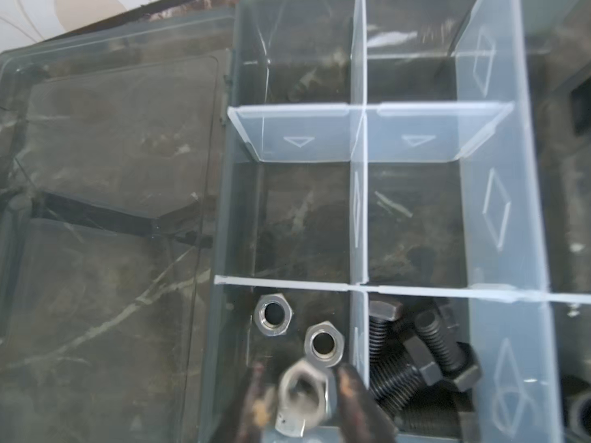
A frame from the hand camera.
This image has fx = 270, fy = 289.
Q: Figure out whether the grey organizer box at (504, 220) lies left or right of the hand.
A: right
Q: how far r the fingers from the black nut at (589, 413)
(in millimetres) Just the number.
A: 144
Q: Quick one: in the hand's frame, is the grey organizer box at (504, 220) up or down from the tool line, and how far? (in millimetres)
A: up 36
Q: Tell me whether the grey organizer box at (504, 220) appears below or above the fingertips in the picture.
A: above
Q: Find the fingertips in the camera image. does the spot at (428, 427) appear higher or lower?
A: lower
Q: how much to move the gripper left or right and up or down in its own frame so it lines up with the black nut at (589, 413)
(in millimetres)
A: right 136 / down 44
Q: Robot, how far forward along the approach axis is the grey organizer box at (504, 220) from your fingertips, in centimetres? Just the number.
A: 4.5
